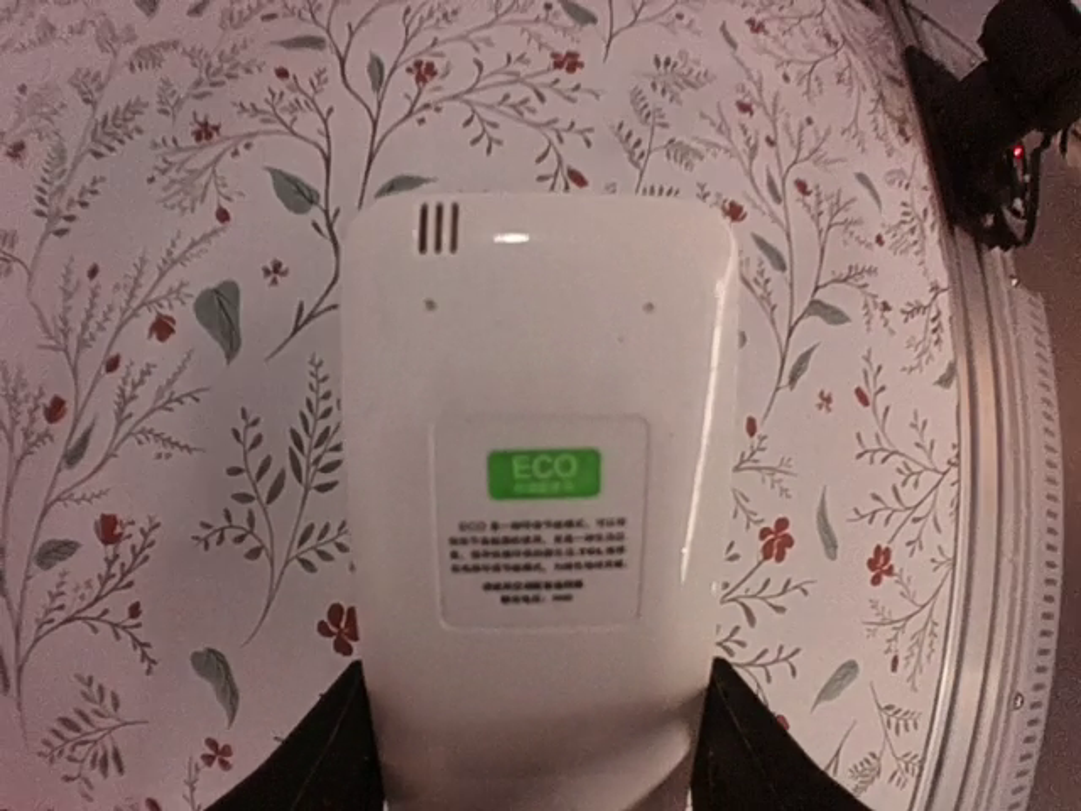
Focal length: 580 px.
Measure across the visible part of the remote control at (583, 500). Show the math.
Physical size ~ 5.4 cm
Edge pixels: (348, 500), (725, 500)
Size in pixels = 725 - 348 = 377 px
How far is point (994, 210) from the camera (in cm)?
30.3
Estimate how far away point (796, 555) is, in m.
0.22
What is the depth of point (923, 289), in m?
0.28
